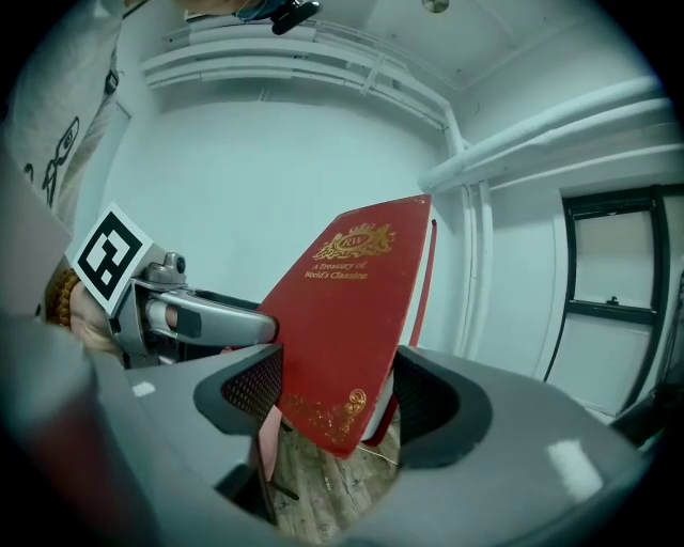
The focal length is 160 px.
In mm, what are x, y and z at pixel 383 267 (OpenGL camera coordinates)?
(31, 2, -110)

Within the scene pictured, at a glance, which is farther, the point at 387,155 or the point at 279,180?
the point at 387,155

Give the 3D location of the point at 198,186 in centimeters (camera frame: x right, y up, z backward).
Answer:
(-109.3, 65.0, -92.0)

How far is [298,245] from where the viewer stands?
117.0 centimetres

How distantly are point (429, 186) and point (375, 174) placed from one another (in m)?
0.59

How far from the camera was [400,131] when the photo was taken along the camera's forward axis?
1.39 metres

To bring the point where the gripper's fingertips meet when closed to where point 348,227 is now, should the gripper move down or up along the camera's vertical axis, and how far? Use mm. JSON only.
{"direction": "up", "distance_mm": 96}

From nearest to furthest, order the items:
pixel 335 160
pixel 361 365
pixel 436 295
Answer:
pixel 361 365 → pixel 335 160 → pixel 436 295

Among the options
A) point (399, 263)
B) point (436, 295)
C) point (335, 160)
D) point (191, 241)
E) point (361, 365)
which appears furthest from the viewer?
point (436, 295)

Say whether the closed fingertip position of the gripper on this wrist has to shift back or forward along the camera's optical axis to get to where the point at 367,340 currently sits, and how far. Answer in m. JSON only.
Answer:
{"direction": "back", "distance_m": 0.023}

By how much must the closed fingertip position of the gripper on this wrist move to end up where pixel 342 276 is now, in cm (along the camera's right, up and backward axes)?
(1.0, 4.8, -1.3)

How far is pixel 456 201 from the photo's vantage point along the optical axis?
5.059 feet

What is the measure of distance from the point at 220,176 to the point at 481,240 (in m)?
2.28

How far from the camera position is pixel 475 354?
45.17 inches

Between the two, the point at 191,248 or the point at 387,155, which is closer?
the point at 191,248

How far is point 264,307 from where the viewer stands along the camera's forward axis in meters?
0.14

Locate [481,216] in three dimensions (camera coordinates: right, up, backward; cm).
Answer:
(133.1, 50.2, -116.7)

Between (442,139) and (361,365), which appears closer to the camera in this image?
(361,365)

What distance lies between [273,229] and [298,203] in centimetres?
27.7

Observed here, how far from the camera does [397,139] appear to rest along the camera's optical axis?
1.39 metres

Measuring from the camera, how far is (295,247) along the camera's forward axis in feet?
3.82

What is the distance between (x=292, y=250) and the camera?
1158mm

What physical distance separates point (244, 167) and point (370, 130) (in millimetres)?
1242

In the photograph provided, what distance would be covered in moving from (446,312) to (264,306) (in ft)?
6.79

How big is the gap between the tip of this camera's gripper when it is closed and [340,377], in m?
0.03

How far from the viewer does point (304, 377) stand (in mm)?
84

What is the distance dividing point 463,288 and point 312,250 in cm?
171.5
